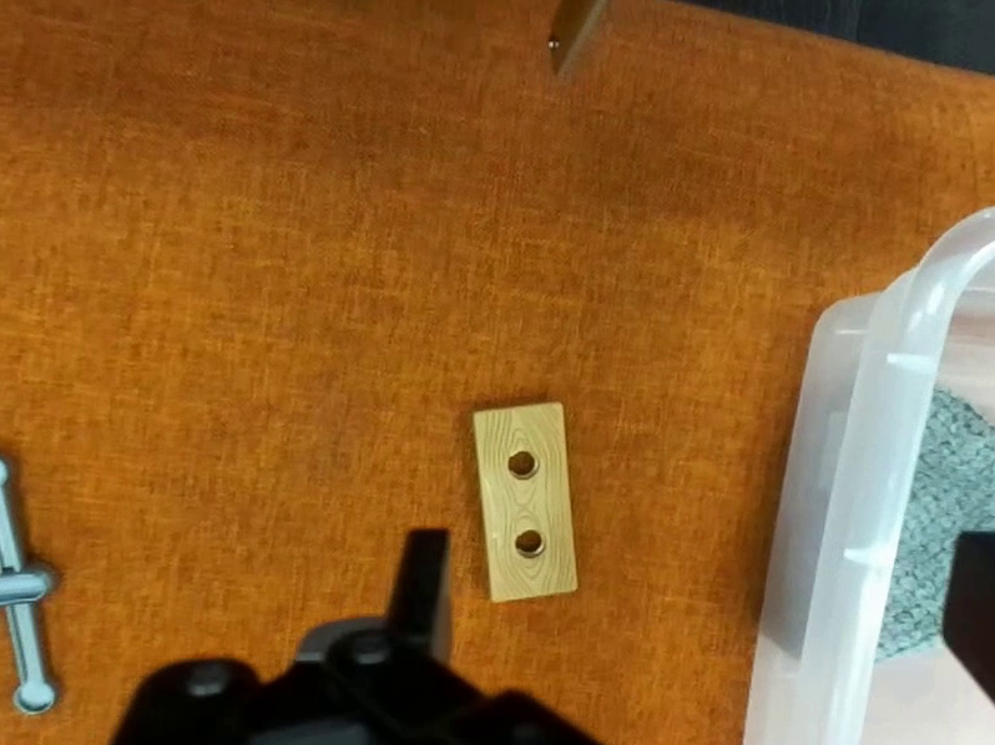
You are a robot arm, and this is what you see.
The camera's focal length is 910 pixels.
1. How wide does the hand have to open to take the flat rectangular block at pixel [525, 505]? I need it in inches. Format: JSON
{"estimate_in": 1.6}
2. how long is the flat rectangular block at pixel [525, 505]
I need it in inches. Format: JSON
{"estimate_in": 3.6}
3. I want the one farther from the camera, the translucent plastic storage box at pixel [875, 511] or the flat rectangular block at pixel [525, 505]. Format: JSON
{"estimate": "flat rectangular block"}
